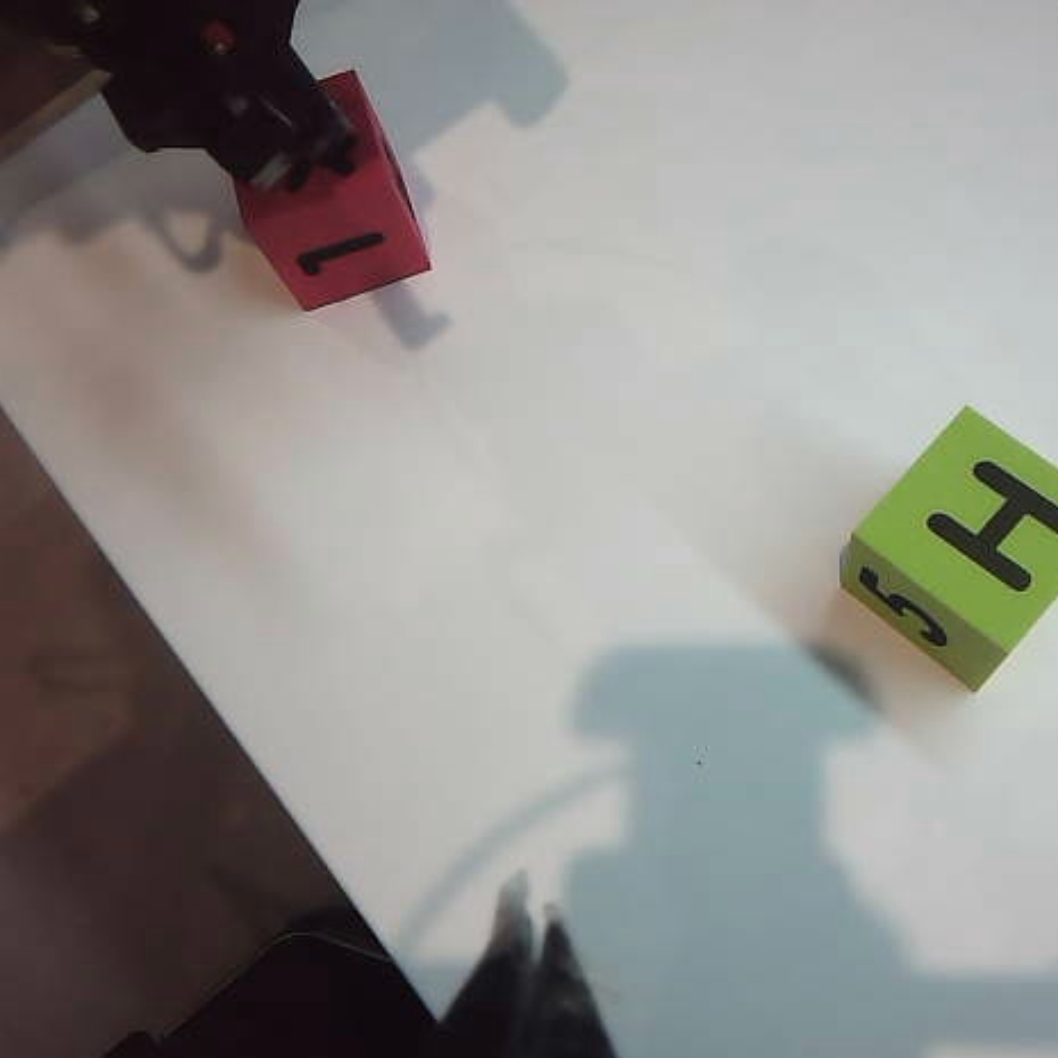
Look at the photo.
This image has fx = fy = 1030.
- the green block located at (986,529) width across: 5 centimetres
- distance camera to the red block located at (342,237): 36 centimetres
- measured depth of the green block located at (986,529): 28 centimetres
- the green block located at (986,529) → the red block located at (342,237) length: 23 centimetres
